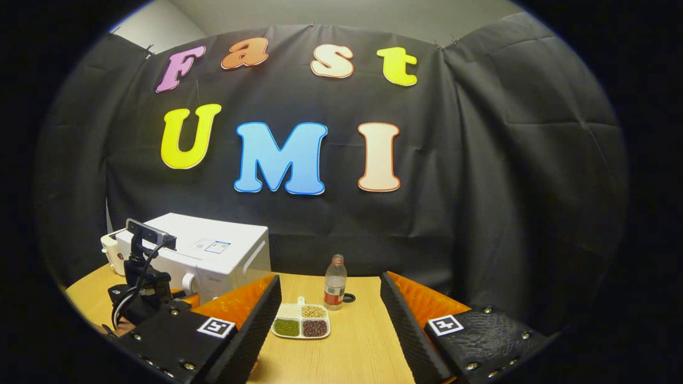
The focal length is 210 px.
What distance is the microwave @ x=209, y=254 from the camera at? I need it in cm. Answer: 35.4 cm
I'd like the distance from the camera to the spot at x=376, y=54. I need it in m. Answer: 0.711 m
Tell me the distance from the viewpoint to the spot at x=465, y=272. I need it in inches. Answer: 24.3 in
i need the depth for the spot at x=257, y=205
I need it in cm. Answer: 69.9 cm
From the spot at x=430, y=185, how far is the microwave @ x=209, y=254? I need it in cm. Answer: 78.8 cm
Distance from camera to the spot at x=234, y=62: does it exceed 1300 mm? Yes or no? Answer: no
